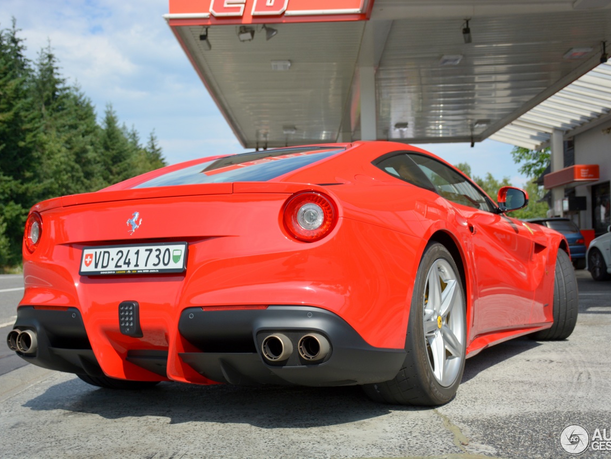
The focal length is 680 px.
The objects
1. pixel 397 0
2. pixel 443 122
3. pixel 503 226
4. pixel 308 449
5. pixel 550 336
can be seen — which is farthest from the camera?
pixel 443 122

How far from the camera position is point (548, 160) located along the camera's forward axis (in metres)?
48.1

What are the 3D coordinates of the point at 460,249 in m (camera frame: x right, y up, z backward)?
(0.80, -0.11, -3.51)

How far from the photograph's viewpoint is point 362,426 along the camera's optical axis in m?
2.86

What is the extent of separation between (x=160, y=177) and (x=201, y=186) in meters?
0.91

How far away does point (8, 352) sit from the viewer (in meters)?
5.38

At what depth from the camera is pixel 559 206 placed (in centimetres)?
2402

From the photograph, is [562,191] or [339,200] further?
[562,191]

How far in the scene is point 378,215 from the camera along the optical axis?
2837 mm

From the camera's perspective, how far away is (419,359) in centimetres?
293

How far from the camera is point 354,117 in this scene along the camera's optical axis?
17774mm

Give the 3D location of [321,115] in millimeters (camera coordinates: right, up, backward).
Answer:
(468, 3417, -20385)

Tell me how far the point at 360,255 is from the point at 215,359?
70cm

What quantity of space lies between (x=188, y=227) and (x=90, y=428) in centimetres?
105

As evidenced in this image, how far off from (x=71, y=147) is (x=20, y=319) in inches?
2256

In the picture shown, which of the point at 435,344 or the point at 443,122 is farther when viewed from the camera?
the point at 443,122

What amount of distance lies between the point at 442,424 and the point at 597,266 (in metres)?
11.4

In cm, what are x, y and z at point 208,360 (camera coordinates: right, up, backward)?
(-38, -52, -268)

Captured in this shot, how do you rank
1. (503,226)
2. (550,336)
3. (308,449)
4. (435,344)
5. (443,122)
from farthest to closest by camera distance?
(443,122)
(550,336)
(503,226)
(435,344)
(308,449)

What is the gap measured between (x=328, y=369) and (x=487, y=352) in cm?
264

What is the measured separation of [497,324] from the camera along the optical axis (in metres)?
4.05

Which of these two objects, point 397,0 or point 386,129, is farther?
point 386,129

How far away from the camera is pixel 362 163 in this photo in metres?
3.30
